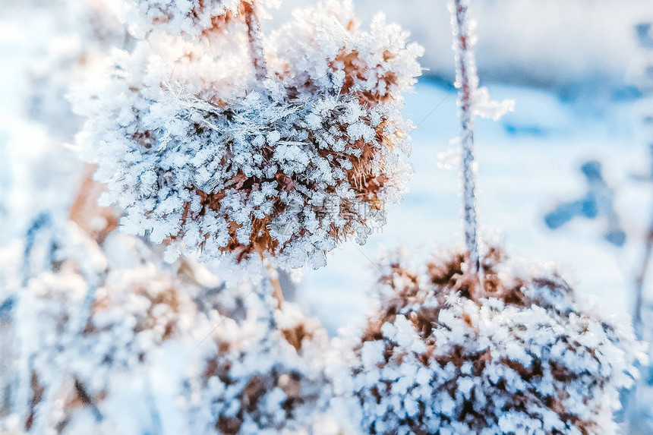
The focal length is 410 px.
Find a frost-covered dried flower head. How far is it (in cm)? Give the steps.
Location: (95, 326)
Edges: (25, 426), (145, 247)
Size in the image = √((145 − 25)² + (426 − 247)²) = 216 px
Physical size ≈ 4.5 cm
Depth = focal length × physical size / size in the image = 410 × 4.5 / 216 = 8.5 cm
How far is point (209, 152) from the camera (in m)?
0.047
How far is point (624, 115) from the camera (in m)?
0.072
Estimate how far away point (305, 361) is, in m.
0.075
